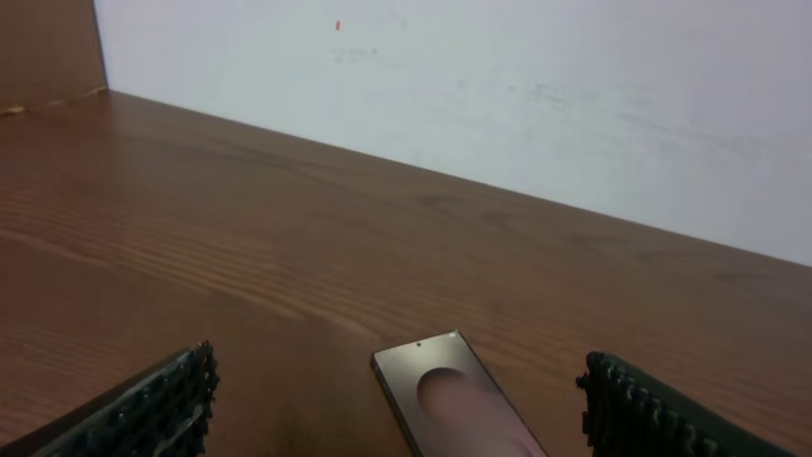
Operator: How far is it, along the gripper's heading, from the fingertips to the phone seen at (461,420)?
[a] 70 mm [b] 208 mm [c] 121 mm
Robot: c
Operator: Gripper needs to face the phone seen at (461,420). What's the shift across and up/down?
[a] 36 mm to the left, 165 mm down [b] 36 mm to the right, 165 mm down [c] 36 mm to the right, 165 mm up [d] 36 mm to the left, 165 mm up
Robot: b
